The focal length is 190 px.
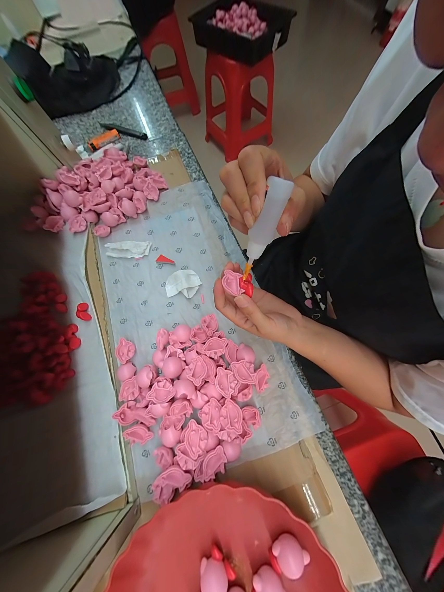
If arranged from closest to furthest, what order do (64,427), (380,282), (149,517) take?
1. (380,282)
2. (149,517)
3. (64,427)

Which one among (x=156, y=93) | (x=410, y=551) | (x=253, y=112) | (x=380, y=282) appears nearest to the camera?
(x=380, y=282)

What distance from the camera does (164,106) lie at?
0.532 meters

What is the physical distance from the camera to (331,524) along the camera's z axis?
0.223 metres

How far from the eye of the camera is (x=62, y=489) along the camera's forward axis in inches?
9.22

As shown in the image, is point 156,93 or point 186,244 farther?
point 156,93

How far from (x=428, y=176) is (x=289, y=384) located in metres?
0.266

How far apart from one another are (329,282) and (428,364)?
0.136 m

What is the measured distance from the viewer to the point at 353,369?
24.9cm

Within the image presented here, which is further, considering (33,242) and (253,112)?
(253,112)

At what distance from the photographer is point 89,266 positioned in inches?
13.31

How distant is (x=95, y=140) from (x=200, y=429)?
2.187 feet

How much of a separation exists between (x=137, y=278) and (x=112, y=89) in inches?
26.17

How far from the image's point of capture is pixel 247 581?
0.214 metres

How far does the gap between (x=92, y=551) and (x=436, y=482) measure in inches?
22.54

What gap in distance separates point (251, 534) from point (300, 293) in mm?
333

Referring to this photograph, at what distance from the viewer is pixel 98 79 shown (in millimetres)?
567

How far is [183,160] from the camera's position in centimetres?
44.0

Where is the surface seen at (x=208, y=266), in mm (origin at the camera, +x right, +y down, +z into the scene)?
(-24, -53, 333)

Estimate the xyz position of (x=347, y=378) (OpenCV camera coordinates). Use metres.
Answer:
(0.170, 0.112, 0.254)

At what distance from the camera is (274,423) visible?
252 mm

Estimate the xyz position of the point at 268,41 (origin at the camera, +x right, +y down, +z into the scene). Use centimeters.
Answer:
(26.1, -142.1, 104.4)
